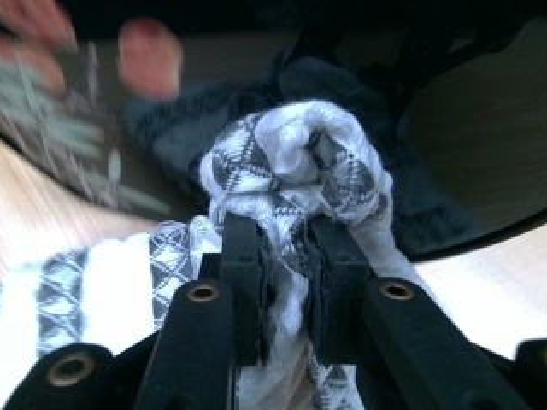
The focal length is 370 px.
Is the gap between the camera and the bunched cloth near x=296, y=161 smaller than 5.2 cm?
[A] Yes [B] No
[B] No

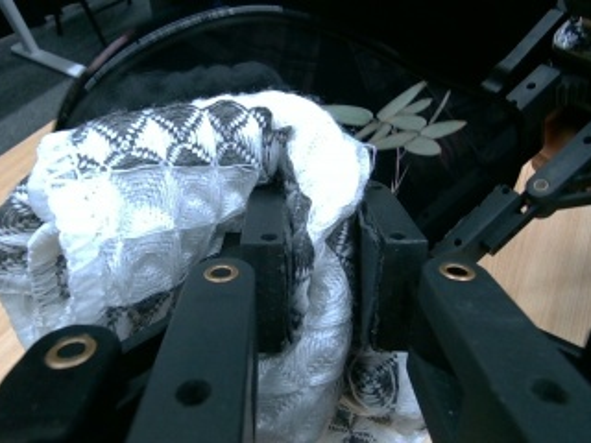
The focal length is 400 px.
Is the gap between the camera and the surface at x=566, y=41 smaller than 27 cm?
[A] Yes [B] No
[A] Yes

